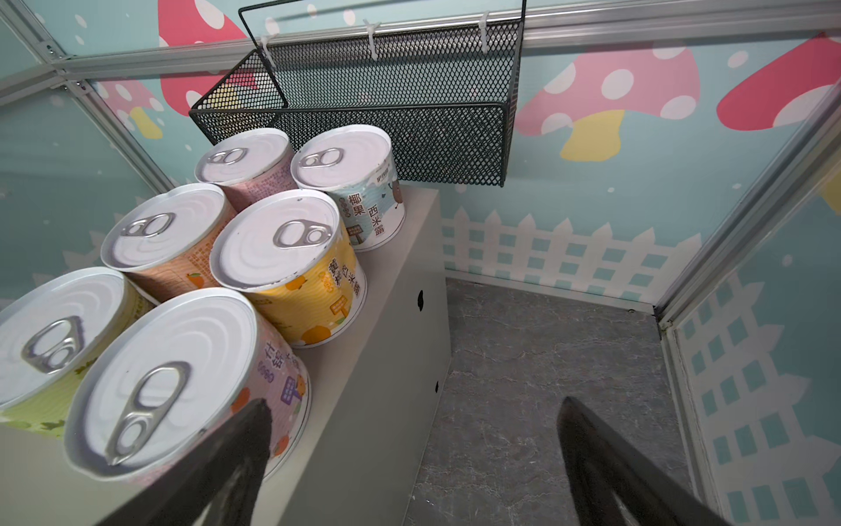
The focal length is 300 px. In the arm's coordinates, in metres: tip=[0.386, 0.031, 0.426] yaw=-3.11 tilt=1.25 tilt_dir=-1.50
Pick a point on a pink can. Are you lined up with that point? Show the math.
Pink can: at (173, 378)
Going straight down, the gripper lands at: (412, 425)
Offset right in the picture ~ -0.098 m
Offset up in the picture ~ 0.021 m
Picture right, in the arm's axes = (cos(yaw), sin(yaw)) = (cos(-3.11), sin(-3.11)) = (-1.000, -0.032)
Picture up, in the arm's axes = (-sin(yaw), cos(yaw)) = (0.032, -1.000)
Move = offset right * picture right + offset up * picture up = -0.098 * (-1.000, -0.032) + 0.021 * (0.032, -1.000) = (0.099, -0.018) m
Target = tip + move = (0.386, 0.031) + (0.099, -0.018) = (0.485, 0.013) m
Length of the move = sqrt(0.099**2 + (-0.018)**2) = 0.101 m
Lined up (within 0.02 m)? 0.101 >= 0.02, so no
